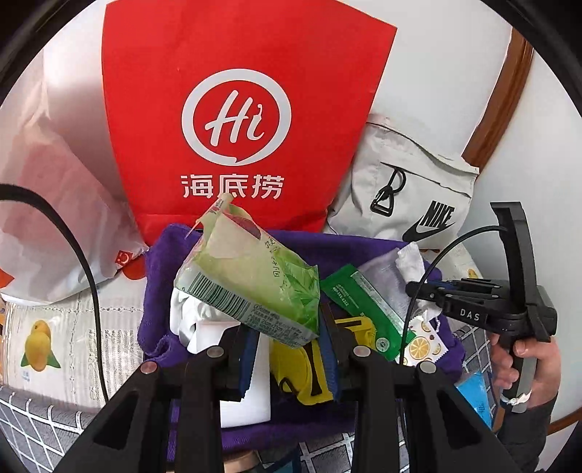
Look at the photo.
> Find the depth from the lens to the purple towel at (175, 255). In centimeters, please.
I'd say 21.0 cm.
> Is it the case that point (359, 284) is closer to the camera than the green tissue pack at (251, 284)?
No
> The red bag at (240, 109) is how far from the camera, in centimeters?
Roughly 13.9 cm.
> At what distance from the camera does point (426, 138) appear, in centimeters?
25.7 cm from the camera.
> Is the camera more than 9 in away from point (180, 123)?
No
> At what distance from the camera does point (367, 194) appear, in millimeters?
I'd say 260 mm.
